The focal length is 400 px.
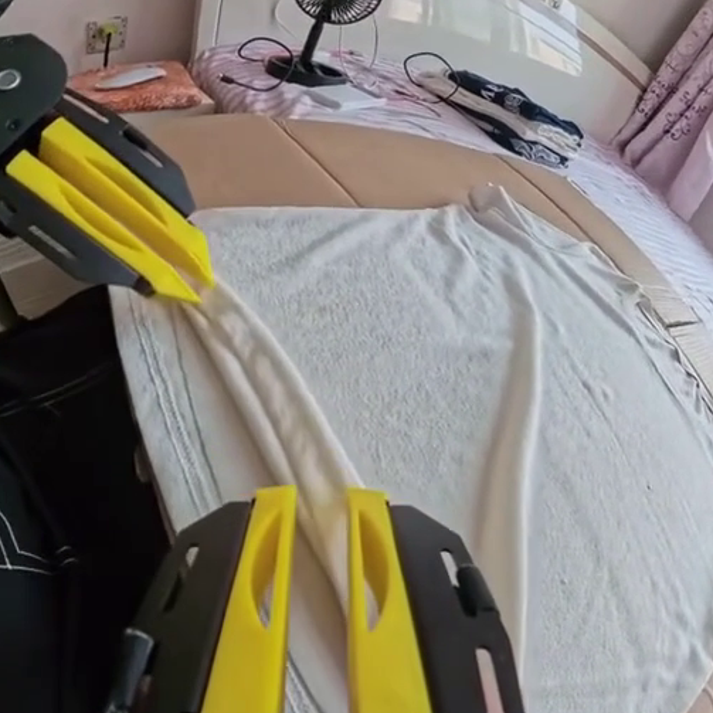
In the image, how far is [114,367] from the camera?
286 millimetres

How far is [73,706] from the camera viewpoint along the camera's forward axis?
130 mm

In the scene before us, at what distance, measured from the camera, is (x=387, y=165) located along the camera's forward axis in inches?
22.51

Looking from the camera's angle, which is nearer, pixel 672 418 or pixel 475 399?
pixel 475 399

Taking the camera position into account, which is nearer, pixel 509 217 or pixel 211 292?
pixel 211 292

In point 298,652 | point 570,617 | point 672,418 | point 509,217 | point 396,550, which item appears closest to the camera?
point 396,550

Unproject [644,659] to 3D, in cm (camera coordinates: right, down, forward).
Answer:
(23.4, 20.3, 20.0)

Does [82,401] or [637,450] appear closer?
[82,401]

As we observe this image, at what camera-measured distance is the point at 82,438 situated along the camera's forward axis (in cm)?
25.0

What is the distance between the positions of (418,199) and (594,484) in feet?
1.283

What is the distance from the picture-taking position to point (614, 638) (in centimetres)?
20.6

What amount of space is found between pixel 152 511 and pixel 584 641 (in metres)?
0.319

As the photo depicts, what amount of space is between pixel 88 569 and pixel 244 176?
1.373 ft

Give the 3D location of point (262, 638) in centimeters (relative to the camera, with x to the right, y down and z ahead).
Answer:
(-1.7, 5.0, 5.8)

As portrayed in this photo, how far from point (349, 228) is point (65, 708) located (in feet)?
1.470

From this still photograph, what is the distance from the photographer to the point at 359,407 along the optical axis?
0.875ft

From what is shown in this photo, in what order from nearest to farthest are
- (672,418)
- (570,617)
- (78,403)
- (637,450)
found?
1. (570,617)
2. (78,403)
3. (637,450)
4. (672,418)

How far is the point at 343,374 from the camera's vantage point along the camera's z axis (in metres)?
0.279

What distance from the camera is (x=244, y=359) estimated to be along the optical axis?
0.265m

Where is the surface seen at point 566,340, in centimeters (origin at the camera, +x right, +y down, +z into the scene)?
(22.1, -2.8, 40.6)

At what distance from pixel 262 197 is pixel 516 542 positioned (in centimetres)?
39.2

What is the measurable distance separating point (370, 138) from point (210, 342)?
52.9cm

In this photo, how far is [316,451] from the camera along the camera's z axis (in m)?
0.236
